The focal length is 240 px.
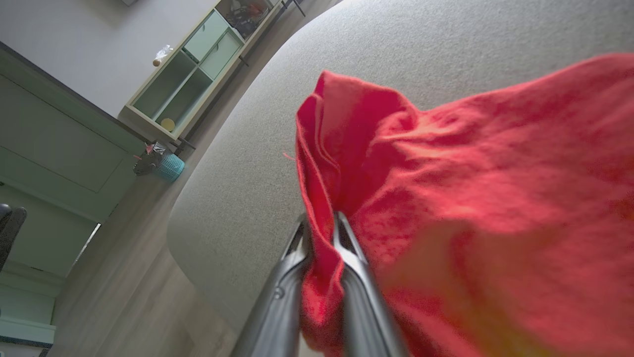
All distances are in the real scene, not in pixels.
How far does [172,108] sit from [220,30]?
0.71 meters

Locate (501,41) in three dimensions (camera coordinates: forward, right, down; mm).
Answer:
(120, 94, -80)

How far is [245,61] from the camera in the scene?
2330 mm

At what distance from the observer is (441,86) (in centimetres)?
13.3

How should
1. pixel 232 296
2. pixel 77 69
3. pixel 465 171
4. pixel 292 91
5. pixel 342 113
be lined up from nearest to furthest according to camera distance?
pixel 465 171 < pixel 342 113 < pixel 232 296 < pixel 292 91 < pixel 77 69

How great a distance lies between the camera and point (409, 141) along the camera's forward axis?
0.11m

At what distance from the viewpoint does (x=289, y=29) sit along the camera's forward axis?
202.2cm

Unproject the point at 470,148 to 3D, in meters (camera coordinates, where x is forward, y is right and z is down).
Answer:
(0.098, 0.062, -0.020)

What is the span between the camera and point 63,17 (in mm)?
1500

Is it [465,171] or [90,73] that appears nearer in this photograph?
[465,171]

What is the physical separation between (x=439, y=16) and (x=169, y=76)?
2.10 metres

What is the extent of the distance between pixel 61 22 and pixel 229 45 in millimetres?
1092

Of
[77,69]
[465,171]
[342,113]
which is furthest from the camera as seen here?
[77,69]

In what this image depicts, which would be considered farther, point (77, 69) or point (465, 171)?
point (77, 69)

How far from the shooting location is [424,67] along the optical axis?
149 millimetres

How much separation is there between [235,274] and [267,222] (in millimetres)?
57

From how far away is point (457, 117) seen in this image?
10.7cm

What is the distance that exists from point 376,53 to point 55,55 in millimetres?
2367

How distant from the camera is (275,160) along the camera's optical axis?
0.22 m

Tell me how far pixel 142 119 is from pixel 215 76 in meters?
0.64

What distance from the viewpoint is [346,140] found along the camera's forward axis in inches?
4.71

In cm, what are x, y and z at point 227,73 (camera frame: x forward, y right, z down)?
(196.8, -73.6, -101.7)
